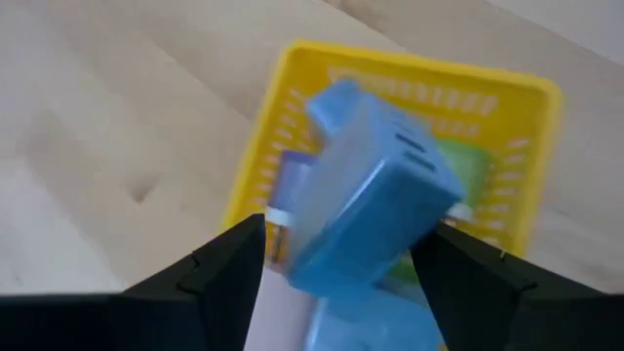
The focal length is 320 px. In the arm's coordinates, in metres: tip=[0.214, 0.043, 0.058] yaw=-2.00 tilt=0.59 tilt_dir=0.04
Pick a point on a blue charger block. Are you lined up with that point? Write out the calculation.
Blue charger block: at (382, 188)
Where the gripper would land: (341, 226)
Gap right in the picture: about 0.017 m
Gap up in the picture: about 0.009 m
Picture right, in the arm's axes = (cos(yaw), sin(yaw)) = (cos(-2.00), sin(-2.00)) = (-0.416, -0.909)
Picture up, in the arm's axes = (-sin(yaw), cos(yaw)) = (0.909, -0.416)
Move = gap right * picture right + gap up * picture up = 0.017 * (-0.416, -0.909) + 0.009 * (0.909, -0.416) = (0.001, -0.019) m
New position = tip + move = (0.214, 0.043) + (0.001, -0.019) = (0.215, 0.024) m
Length of the move = sqrt(0.001^2 + (-0.019)^2) = 0.019 m
Lined up (within 0.02 m)? 0.019 < 0.02, so yes
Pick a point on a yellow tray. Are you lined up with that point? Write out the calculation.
Yellow tray: at (486, 107)
Where the gripper would land: (341, 226)
Gap right in the picture: about 0.056 m
Gap up in the picture: about 0.050 m
Picture right, in the arm's axes = (cos(yaw), sin(yaw)) = (cos(-2.00), sin(-2.00)) = (-0.416, -0.909)
Picture up, in the arm's axes = (-sin(yaw), cos(yaw)) = (0.909, -0.416)
Move = gap right * picture right + gap up * picture up = 0.056 * (-0.416, -0.909) + 0.050 * (0.909, -0.416) = (0.022, -0.072) m
New position = tip + move = (0.214, 0.043) + (0.022, -0.072) = (0.236, -0.029) m
Length of the move = sqrt(0.022^2 + (-0.072)^2) = 0.075 m
Lined up (within 0.02 m)? 0.075 >= 0.02, so no
